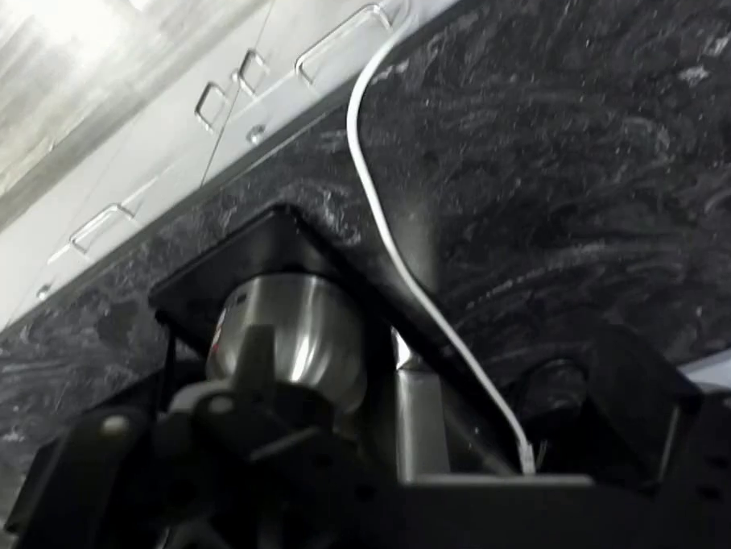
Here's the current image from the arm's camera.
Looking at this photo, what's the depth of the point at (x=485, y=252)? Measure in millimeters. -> It's 681 mm away.
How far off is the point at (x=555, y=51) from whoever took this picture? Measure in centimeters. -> Approximately 53 cm.
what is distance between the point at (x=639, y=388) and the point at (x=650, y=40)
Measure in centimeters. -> Around 48 cm.
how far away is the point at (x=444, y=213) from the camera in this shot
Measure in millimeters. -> 644 mm from the camera.
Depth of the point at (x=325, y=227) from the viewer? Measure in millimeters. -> 661 mm or so.
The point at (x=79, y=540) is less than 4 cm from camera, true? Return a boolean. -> False
